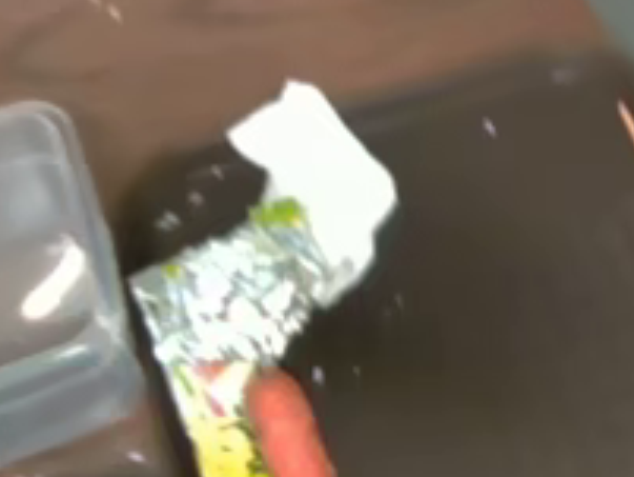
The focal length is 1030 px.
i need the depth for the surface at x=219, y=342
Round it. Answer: About 50 cm
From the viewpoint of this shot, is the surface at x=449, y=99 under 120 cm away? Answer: Yes
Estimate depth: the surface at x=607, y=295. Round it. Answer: About 51 cm
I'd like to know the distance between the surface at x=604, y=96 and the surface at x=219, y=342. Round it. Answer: About 26 cm
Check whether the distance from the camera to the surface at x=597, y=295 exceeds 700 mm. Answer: No
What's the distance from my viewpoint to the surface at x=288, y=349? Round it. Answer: About 52 cm
